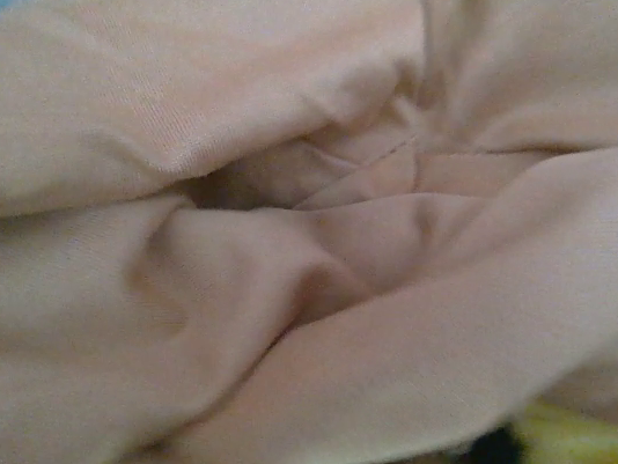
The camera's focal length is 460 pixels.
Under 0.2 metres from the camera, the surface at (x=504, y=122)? yep
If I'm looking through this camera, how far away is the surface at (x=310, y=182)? around 0.108 metres
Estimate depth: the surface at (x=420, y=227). around 0.094 metres
